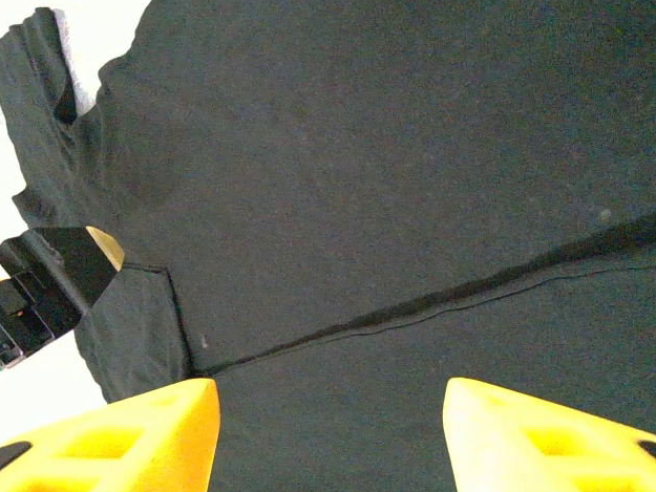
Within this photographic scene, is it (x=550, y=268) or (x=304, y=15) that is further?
(x=304, y=15)

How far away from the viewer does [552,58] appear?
5.79 inches

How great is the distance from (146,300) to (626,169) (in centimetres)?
39.2

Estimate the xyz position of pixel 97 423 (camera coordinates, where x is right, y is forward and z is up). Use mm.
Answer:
(-40, 71, -31)

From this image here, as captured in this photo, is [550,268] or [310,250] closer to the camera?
[550,268]

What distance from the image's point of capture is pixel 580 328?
0.166m

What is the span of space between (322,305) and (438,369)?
7.8 centimetres

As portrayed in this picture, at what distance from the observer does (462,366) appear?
206 millimetres

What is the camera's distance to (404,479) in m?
0.252

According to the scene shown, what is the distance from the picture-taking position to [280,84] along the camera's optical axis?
0.227 meters

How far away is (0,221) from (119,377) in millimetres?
346

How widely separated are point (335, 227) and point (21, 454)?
182 millimetres

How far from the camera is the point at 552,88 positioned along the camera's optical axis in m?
0.150

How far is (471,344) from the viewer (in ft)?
0.653

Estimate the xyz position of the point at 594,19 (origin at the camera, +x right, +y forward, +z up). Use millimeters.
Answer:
(90, 137, 77)

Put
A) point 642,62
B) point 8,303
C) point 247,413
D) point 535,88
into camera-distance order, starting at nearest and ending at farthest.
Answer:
point 642,62, point 535,88, point 8,303, point 247,413

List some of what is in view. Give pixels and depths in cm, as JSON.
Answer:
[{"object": "sleeve", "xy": [53, 132], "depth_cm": 42.8}]

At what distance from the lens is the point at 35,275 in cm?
24.1
